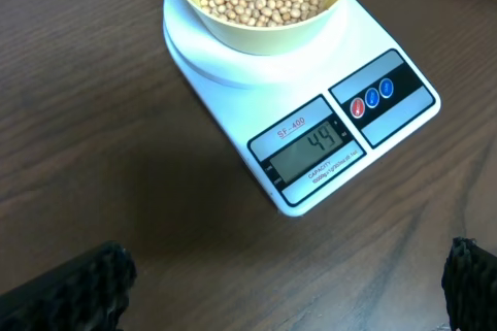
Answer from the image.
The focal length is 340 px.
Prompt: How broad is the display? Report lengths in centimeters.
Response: 2.1

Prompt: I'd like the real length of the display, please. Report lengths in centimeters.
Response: 5.0

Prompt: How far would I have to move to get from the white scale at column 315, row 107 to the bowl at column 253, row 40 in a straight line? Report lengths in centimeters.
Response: 6.6

